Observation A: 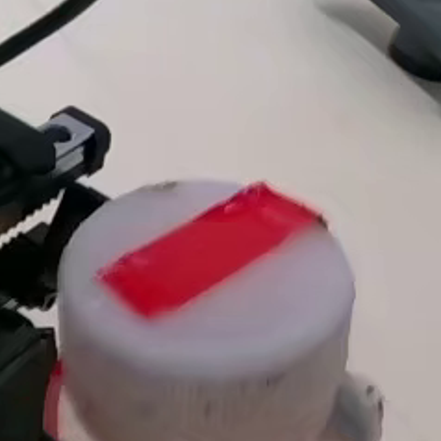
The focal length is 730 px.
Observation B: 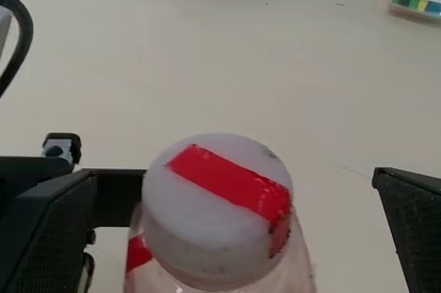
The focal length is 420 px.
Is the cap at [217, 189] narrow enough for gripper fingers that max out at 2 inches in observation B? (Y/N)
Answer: Y
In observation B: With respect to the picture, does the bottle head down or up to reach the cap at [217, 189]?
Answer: Up
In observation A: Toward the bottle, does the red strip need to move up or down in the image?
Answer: Down
